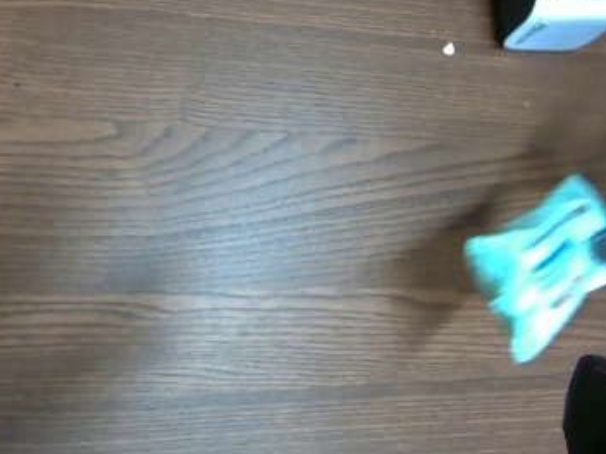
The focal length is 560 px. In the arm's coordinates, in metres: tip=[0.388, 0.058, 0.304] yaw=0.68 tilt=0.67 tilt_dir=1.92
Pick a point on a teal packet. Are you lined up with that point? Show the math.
Teal packet: pixel (537, 267)
Spot straight below the gripper: (149, 309)
Error right in the image ~ 0.236 m
Error up in the image ~ 0.031 m
Image right, in the arm's axes = (cos(yaw), sin(yaw)) = (cos(0.68), sin(0.68)) = (0.778, 0.629)
Image up, in the arm's axes = (-sin(yaw), cos(yaw)) = (-0.629, 0.778)
Move = error right * image right + error up * image up = 0.236 * (0.778, 0.629) + 0.031 * (-0.629, 0.778) = (0.164, 0.173) m
Target = tip + move = (0.388, 0.058) + (0.164, 0.173) = (0.552, 0.231) m
Distance to move = sqrt(0.164**2 + 0.173**2) = 0.238 m
Lined up (within 0.02 m)? 0.238 >= 0.02, so no
